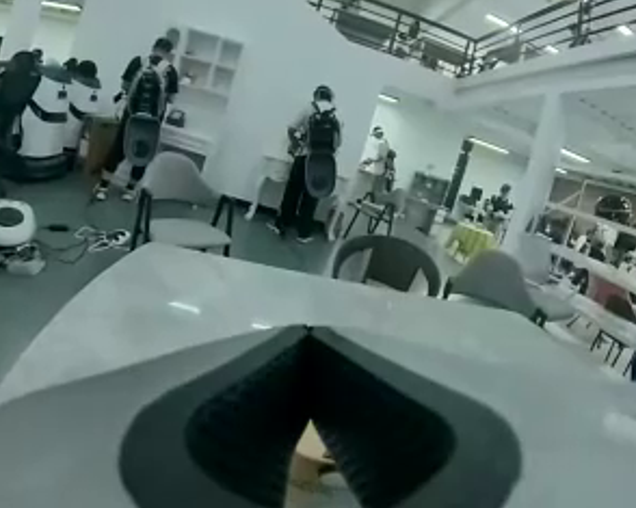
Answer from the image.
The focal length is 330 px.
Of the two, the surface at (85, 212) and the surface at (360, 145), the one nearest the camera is the surface at (85, 212).
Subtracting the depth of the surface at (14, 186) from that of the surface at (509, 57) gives 2.1 metres.
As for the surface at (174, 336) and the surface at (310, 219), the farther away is the surface at (310, 219).
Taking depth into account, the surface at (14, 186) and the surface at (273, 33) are 3.0 metres apart.
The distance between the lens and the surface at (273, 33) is 3.1 metres.
